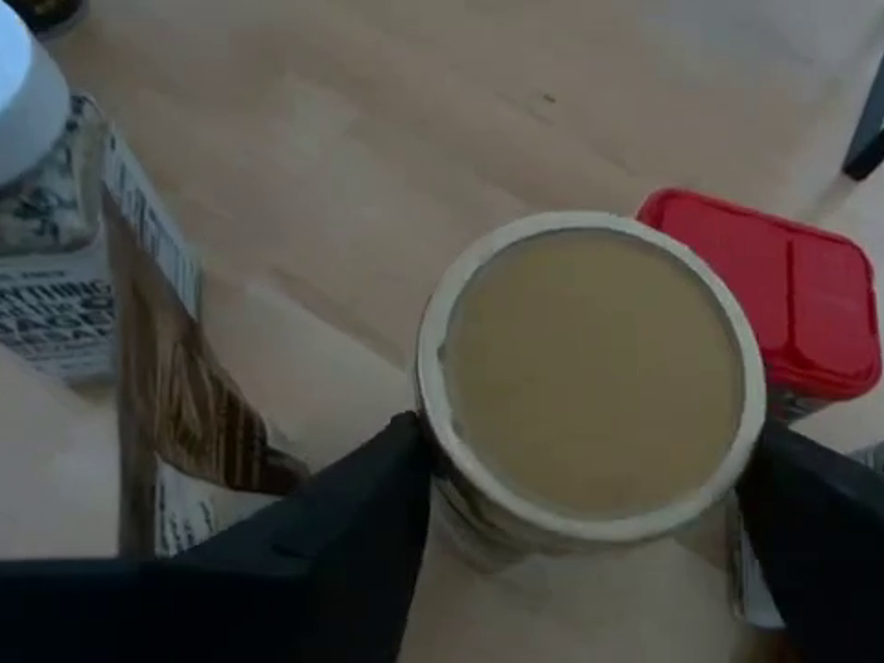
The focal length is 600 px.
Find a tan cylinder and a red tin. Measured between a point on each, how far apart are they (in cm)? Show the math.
Tan cylinder: pixel (590, 376), depth: about 9.5 cm
Red tin: pixel (781, 314), depth: about 14.7 cm
Difference across the image: about 5.4 cm
Depth difference = 14.7 - 9.5 = 5.2 cm
Total distance = sqrt(difference across the image^2 + depth difference^2) = sqrt(5.4^2 + 5.2^2) = 7.5 cm
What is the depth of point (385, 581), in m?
0.077
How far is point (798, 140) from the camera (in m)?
0.297
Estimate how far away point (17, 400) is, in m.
0.183
